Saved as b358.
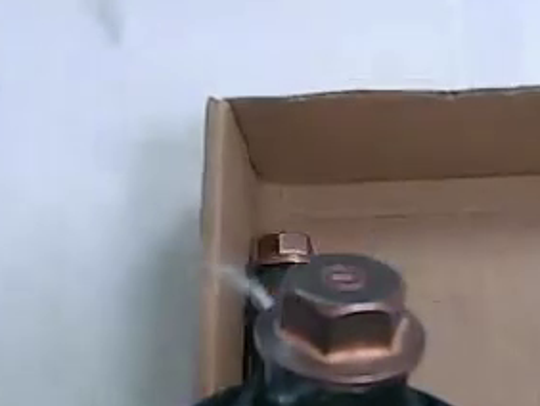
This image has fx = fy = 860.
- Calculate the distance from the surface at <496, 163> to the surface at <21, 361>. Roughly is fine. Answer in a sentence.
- In the real scene, the surface at <496, 163> and the surface at <21, 361> are separated by 14 centimeters, point to point.
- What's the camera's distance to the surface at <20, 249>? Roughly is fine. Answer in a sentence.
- Measured from the camera, the surface at <20, 249> is 25 centimeters away.
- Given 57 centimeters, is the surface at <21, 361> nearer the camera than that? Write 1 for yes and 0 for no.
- 1
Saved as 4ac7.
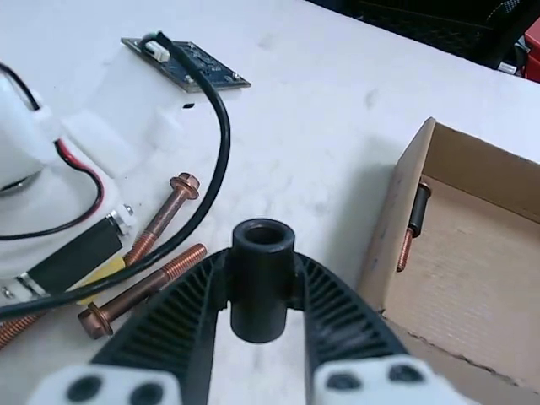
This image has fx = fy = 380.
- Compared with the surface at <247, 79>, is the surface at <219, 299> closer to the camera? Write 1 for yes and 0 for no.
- 1
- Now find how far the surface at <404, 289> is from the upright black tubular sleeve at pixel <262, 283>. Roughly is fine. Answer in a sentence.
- Measured point to point, the upright black tubular sleeve at pixel <262, 283> and the surface at <404, 289> are 15 centimeters apart.
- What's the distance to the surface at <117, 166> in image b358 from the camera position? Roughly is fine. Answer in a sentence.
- The surface at <117, 166> in image b358 lies at roughly 26 centimeters from the camera.
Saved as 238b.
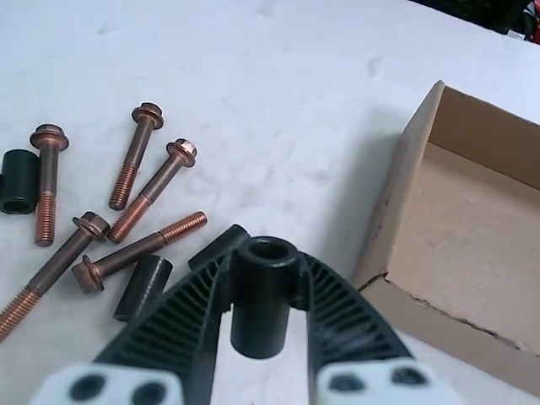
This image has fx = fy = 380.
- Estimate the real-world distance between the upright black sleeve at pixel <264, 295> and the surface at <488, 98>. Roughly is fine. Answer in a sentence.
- distance from the upright black sleeve at pixel <264, 295> to the surface at <488, 98> is roughly 31 centimeters
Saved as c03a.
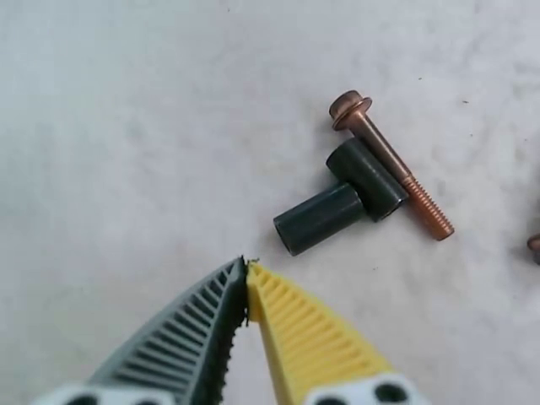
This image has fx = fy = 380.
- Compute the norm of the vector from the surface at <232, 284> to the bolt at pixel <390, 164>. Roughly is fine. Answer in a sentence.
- In the real scene, the surface at <232, 284> and the bolt at pixel <390, 164> are separated by 10 centimeters, point to point.
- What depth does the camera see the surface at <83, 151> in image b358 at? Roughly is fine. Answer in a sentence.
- The distance from the camera to the surface at <83, 151> in image b358 comes out to 26 centimeters.
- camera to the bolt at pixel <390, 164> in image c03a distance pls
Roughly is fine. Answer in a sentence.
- The distance between the lens and the bolt at pixel <390, 164> in image c03a is 18 centimeters.
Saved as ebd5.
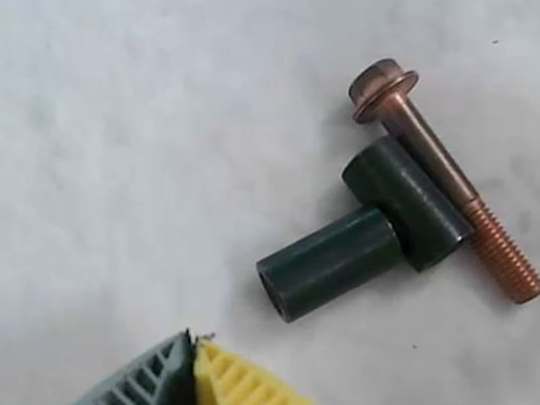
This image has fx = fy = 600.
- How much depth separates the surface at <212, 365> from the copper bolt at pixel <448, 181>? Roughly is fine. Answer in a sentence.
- The copper bolt at pixel <448, 181> is farther from the camera than the surface at <212, 365> by 5 centimeters.
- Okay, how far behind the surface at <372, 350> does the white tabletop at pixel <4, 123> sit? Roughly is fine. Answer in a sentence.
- Measured from the camera, the white tabletop at pixel <4, 123> sits behind the surface at <372, 350> by 3 centimeters.
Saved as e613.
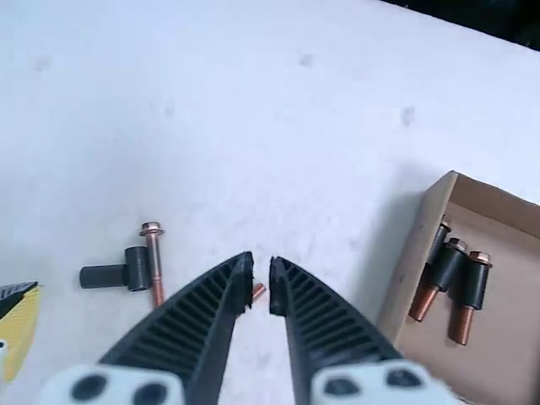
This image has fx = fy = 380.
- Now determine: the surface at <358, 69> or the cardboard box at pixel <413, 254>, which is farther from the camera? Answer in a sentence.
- In this photo, of the surface at <358, 69> and the cardboard box at pixel <413, 254>, the more distant one is the surface at <358, 69>.
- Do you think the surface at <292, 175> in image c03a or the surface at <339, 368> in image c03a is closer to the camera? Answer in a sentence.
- Between the surface at <292, 175> in image c03a and the surface at <339, 368> in image c03a, the one that comes first in depth is the surface at <339, 368> in image c03a.
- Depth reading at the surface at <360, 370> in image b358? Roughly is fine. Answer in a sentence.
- The z-distance from the camera to the surface at <360, 370> in image b358 is 11 centimeters.
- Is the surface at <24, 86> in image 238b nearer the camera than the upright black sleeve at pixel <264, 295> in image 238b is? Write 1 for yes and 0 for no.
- 0
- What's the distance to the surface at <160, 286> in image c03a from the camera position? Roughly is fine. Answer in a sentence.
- From where the picture was taken, the surface at <160, 286> in image c03a is about 17 centimeters away.
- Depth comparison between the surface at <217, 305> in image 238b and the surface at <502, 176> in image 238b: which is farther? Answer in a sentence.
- Comparing the surface at <502, 176> in image 238b and the surface at <217, 305> in image 238b, the more distant object is the surface at <502, 176> in image 238b.
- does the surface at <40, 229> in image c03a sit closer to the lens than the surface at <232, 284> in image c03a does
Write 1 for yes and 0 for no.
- 0
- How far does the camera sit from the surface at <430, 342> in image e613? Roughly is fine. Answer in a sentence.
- The camera sees the surface at <430, 342> in image e613 at a depth of 30 centimeters.
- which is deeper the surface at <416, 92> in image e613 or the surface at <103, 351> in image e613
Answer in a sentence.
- From the camera's viewpoint, the farther of the surface at <416, 92> in image e613 and the surface at <103, 351> in image e613 is the surface at <416, 92> in image e613.
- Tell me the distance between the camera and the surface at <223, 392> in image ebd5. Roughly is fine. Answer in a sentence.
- Relative to the camera, the surface at <223, 392> in image ebd5 sits at a depth of 11 centimeters.
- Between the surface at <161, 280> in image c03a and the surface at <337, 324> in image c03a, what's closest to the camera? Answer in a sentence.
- Between the surface at <337, 324> in image c03a and the surface at <161, 280> in image c03a, the nearer to the camera turns out to be the surface at <337, 324> in image c03a.
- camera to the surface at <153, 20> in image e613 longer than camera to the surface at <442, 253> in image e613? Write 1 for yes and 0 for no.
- 1
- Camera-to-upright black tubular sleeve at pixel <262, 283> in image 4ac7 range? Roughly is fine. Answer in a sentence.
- The distance between the lens and the upright black tubular sleeve at pixel <262, 283> in image 4ac7 is 12 centimeters.
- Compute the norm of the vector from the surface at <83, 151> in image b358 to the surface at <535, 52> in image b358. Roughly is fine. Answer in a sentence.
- The estimated distance from the surface at <535, 52> in image b358 to the surface at <83, 151> in image b358 is 14 centimeters.
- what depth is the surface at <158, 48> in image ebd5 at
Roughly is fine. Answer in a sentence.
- The z-distance from the camera to the surface at <158, 48> in image ebd5 is 20 centimeters.
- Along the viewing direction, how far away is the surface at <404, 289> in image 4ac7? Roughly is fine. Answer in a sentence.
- The surface at <404, 289> in image 4ac7 is at a depth of 24 centimeters.
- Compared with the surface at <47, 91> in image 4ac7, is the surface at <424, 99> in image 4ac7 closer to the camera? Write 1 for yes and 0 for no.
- 0
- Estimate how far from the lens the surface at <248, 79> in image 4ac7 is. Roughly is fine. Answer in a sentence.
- Seen from the camera, the surface at <248, 79> in image 4ac7 lies at a depth of 33 centimeters.
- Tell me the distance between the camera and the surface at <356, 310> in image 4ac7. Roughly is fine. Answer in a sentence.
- Looking through the camera, the surface at <356, 310> in image 4ac7 is about 10 centimeters away.
